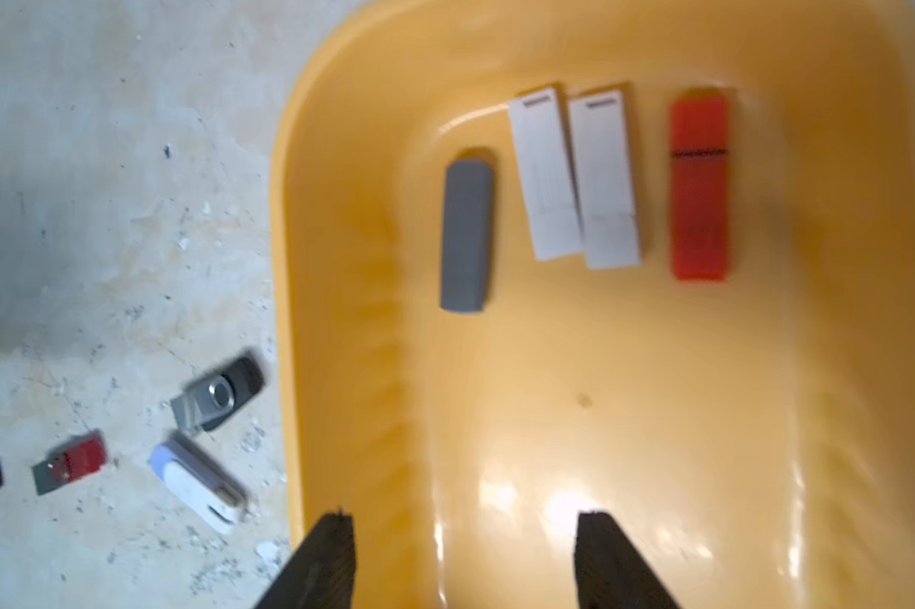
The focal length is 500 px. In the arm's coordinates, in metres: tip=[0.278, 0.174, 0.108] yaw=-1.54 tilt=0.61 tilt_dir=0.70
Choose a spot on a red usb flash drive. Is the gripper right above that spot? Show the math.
Red usb flash drive: pixel (701, 111)
Going straight down, the gripper lands at: (552, 404)
Error right in the picture ≈ 0.047 m
Error up in the picture ≈ 0.095 m
Picture right, in the arm's axes = (cos(yaw), sin(yaw)) = (cos(-1.54), sin(-1.54)) = (0.031, -1.000)
Picture up, in the arm's axes = (-sin(yaw), cos(yaw)) = (1.000, 0.031)
Move = error right × picture right + error up × picture up = 0.047 × (0.031, -1.000) + 0.095 × (1.000, 0.031) = (0.096, -0.044) m
Target = tip + move = (0.278, 0.174) + (0.096, -0.044) = (0.374, 0.130) m
Distance to move = √(0.096² + (-0.044)²) = 0.106 m
Lined up (within 0.02 m)? 0.106 ≥ 0.02, so no
